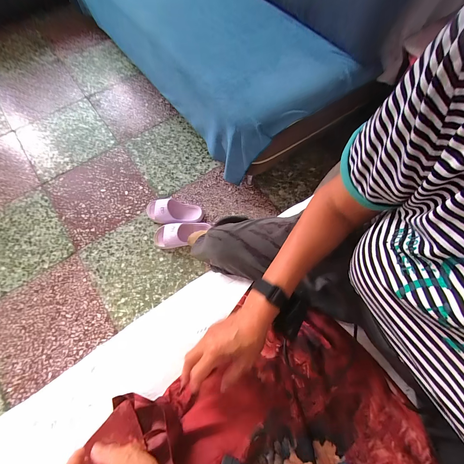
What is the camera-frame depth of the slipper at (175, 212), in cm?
100.6
